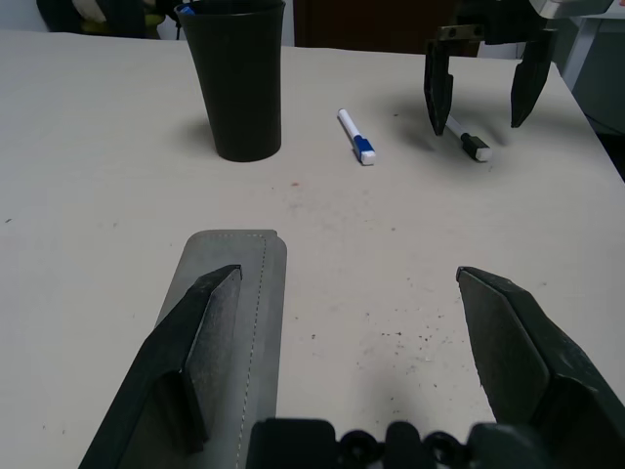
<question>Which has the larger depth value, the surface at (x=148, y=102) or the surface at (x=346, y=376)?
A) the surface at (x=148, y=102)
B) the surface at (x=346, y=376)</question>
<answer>A) the surface at (x=148, y=102)</answer>
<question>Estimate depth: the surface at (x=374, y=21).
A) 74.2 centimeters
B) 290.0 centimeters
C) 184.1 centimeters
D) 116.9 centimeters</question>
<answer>C) 184.1 centimeters</answer>
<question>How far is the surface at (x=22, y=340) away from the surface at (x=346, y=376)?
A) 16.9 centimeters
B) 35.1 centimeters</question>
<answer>A) 16.9 centimeters</answer>
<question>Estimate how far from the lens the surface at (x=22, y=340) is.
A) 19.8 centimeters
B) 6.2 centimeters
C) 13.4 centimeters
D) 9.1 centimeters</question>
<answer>A) 19.8 centimeters</answer>
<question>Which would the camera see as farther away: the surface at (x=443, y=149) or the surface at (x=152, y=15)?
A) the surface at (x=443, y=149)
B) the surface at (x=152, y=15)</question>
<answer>B) the surface at (x=152, y=15)</answer>
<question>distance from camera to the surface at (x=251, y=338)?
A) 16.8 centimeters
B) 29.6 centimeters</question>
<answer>A) 16.8 centimeters</answer>
